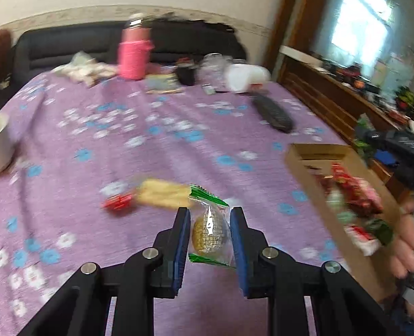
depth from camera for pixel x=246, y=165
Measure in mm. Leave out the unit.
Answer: 330
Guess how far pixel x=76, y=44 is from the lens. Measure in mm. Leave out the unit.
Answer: 1013
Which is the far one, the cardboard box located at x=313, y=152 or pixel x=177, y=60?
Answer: pixel x=177, y=60
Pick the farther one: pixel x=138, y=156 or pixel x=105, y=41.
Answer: pixel x=105, y=41
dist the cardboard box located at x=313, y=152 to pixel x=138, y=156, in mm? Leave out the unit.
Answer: 326
